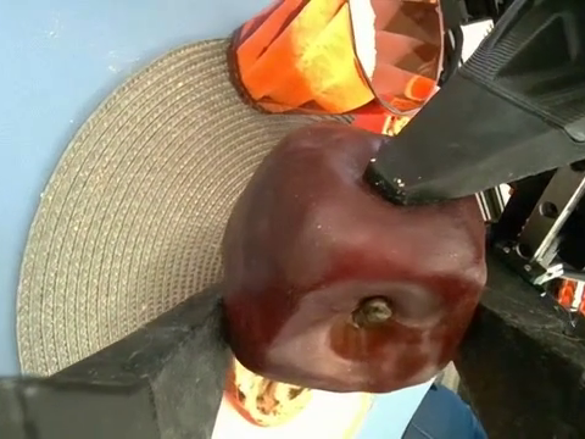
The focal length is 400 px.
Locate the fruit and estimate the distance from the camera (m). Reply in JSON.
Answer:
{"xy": [354, 268], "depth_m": 0.072}

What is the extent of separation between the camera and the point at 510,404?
72 millimetres

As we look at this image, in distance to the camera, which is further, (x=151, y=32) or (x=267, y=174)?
(x=151, y=32)

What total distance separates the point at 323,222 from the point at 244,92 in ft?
0.694

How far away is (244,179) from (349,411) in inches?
8.88

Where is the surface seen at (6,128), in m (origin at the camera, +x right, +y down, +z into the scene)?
(-0.134, -0.043, 0.189)

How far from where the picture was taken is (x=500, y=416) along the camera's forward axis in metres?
0.075

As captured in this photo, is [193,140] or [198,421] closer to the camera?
[198,421]

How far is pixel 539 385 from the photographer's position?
6.4 centimetres

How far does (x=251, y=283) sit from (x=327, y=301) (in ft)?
0.055

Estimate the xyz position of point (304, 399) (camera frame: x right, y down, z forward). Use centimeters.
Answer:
(0.9, 13.6, 29.6)

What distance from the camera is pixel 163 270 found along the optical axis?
0.245 meters

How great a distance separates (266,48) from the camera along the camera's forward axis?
224mm

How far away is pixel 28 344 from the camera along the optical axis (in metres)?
0.200

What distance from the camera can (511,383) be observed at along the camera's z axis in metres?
0.071

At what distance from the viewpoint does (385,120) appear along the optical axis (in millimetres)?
265

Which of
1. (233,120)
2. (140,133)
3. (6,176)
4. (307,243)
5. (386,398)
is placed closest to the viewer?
(307,243)

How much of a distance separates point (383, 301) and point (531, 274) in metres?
0.096
